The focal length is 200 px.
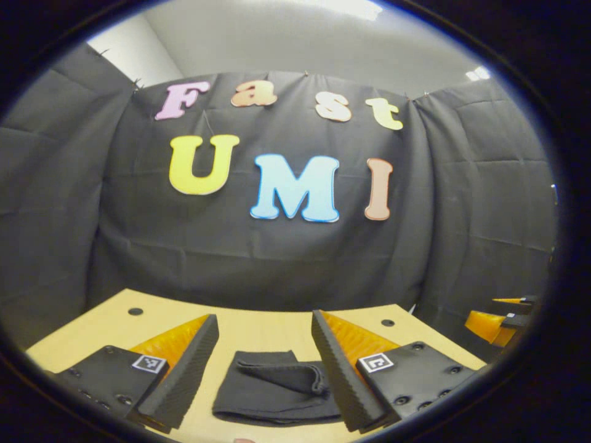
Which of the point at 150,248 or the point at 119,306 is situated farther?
the point at 150,248

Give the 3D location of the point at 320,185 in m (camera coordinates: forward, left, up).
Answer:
(0.878, -0.116, 0.185)

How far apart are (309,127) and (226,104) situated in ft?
1.677

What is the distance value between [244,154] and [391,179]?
0.773 metres

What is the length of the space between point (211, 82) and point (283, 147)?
2.586ft

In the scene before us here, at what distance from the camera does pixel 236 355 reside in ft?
1.351

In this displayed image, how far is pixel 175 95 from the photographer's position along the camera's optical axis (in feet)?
2.927

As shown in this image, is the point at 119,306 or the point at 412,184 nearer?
the point at 119,306

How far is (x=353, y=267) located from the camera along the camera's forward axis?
88.7cm

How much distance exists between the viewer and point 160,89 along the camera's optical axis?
2.874ft

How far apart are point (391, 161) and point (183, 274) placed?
1.282 m

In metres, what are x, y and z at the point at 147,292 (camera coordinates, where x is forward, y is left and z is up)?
(0.814, 0.821, -0.467)

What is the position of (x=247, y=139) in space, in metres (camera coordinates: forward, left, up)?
(0.885, 0.224, 0.469)

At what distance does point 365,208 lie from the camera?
3.016 feet

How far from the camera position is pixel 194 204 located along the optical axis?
2.797 ft

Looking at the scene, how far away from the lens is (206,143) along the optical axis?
875 millimetres

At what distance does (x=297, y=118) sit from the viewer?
90.6 centimetres

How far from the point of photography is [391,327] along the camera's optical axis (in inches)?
24.63

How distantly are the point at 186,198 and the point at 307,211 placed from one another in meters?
0.587

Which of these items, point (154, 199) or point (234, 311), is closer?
point (234, 311)

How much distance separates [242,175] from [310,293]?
27.75 inches
